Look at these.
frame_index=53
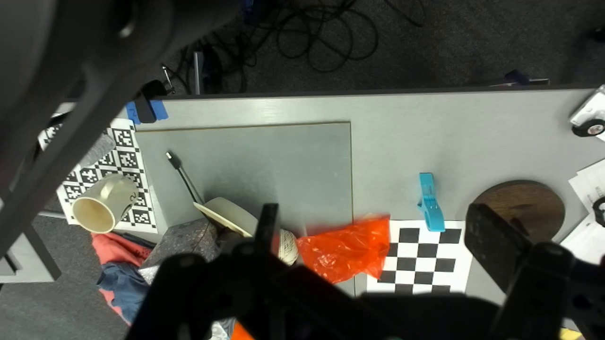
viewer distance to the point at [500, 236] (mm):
129
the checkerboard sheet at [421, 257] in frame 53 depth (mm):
742
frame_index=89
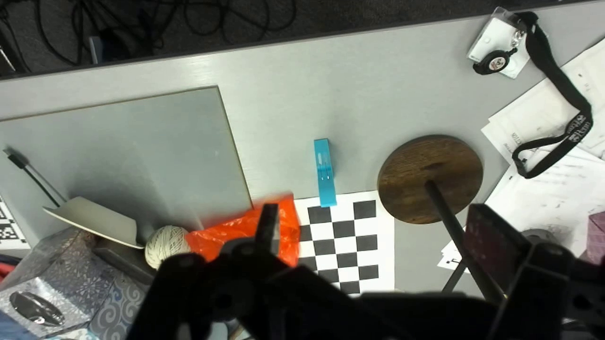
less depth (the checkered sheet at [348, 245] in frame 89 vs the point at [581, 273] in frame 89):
point at [581, 273] in frame 89
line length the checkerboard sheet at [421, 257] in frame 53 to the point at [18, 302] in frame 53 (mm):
2505
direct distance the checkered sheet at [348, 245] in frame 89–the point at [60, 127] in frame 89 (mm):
523
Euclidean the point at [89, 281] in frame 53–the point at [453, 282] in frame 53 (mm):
1970
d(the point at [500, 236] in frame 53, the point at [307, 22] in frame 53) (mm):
1276
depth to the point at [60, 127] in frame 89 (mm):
546
